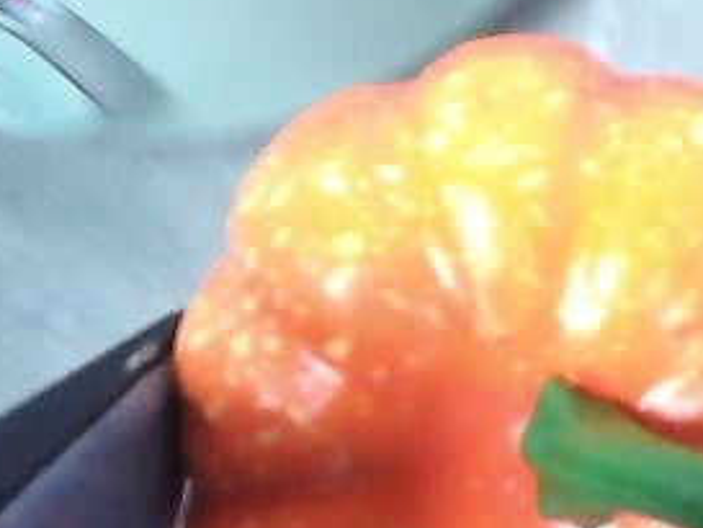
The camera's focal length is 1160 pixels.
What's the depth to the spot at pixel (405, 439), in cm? 12
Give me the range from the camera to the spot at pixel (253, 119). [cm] 30
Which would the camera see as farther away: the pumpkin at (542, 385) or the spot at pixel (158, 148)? spot at pixel (158, 148)
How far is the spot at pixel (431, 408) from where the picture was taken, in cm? 12
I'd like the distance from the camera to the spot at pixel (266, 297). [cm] 12
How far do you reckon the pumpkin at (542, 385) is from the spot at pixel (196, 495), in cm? 4
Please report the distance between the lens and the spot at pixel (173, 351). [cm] 13
